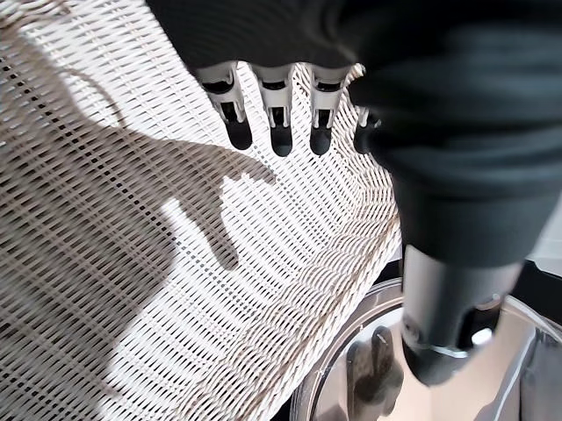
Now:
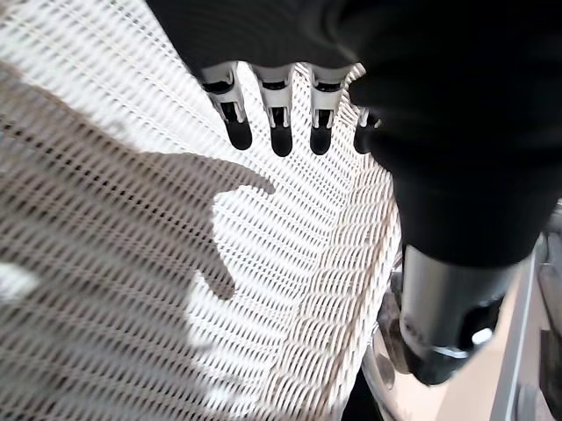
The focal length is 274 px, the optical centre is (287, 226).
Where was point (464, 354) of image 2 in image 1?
on the gripper
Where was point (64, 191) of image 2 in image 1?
[62, 164]
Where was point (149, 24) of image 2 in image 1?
hidden
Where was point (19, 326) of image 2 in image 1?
out of view
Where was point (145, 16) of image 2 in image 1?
hidden
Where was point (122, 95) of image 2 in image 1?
[142, 96]
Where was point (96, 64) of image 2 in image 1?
[128, 65]
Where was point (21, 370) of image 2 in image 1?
out of view
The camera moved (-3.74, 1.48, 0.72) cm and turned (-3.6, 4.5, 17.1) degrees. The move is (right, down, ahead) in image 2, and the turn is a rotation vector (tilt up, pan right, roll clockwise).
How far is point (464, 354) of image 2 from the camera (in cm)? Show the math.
Match in image 1: it moves with the camera, so can't triangulate
Depth by eye ≈ 8.0 cm
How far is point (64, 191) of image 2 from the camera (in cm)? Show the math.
Match in image 1: (62, 164)
Lens distortion: small
Corrected for the turn = (62, 164) rotated by (3.6, -4.5, -17.1) degrees = (9, 219)
Parallax in x = 9 - 64 = -55 px
Pixels from centre = 9 - 287 = -278 px
Depth = (focal length × move right - pixels from centre × move ahead) / parallax = (274 × (-3.74) - (-278) × 0.72) / (-55) = (-1024.76 - (-200.16)) / (-55) = -824.6 / (-55) = 15.0 cm
